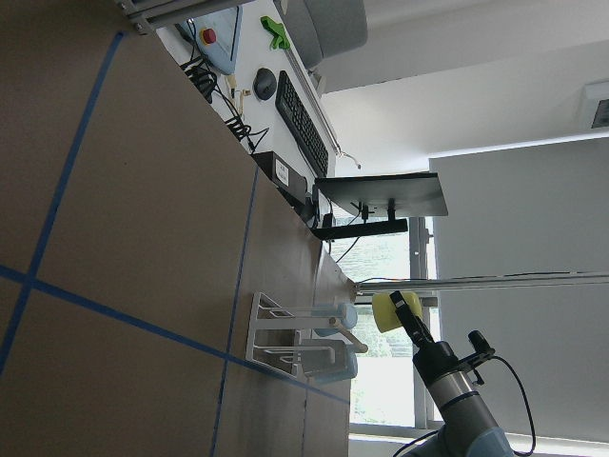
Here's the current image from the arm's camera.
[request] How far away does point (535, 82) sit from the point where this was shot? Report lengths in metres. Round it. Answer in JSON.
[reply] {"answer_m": 2.28}
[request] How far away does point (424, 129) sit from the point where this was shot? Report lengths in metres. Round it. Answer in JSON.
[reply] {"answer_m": 2.71}
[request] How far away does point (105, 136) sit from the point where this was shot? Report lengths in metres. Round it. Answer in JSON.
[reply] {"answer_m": 0.54}
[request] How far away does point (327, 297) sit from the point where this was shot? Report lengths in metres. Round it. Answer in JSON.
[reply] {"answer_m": 1.30}
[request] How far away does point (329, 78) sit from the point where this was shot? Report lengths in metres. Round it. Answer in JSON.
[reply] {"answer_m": 2.49}
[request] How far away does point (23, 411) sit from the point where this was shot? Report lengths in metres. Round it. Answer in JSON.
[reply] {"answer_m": 0.42}
